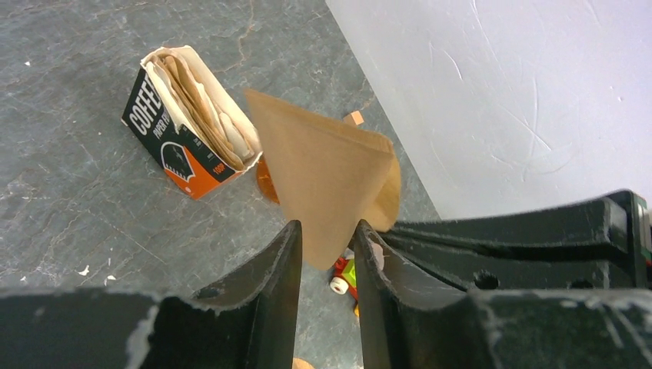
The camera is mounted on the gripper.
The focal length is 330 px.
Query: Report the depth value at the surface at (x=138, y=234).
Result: About 0.381 m.
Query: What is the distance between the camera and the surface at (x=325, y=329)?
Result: About 0.502 m.
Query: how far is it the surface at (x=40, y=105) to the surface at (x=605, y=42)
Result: About 0.751 m.
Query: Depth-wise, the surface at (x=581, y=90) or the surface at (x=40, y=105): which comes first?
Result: The surface at (x=40, y=105).
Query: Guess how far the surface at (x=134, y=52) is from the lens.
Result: About 0.430 m.
